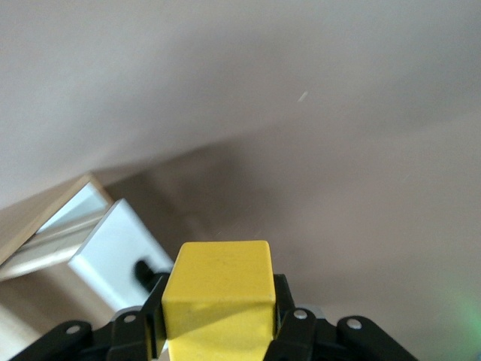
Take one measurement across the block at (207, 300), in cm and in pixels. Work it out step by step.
Actual size ≈ 5.0 cm
Endpoints: (161, 300), (275, 300)
Apparent size = 275 - 161 = 114 px
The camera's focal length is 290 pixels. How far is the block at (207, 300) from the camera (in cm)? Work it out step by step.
Depth = focal length · actual size / apparent size = 290 · 5.0 / 114 = 12.7 cm
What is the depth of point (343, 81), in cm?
31.6
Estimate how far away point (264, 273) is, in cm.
14.0
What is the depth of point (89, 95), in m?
0.369
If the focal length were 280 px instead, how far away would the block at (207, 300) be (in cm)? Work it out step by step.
Depth = focal length · actual size / apparent size = 280 · 5.0 / 114 = 12.3 cm
